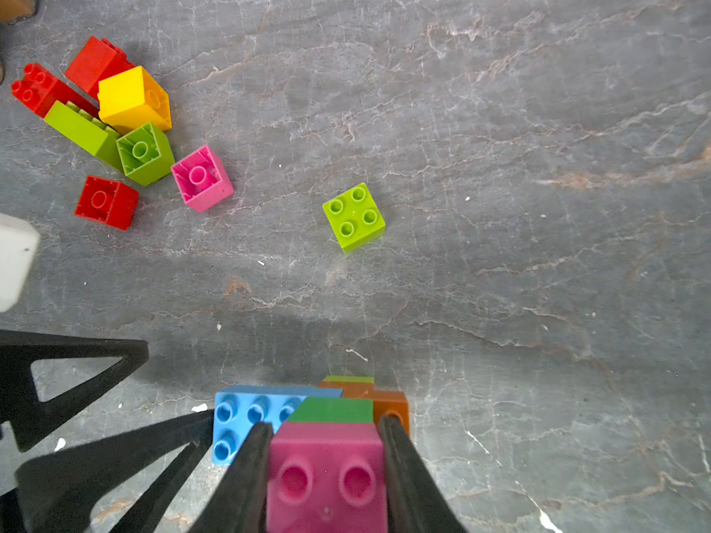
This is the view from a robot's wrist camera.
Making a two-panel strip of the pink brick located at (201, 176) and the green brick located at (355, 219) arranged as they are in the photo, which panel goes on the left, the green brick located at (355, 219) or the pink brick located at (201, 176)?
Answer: The pink brick.
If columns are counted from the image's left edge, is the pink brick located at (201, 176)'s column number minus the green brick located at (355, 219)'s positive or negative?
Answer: Negative.
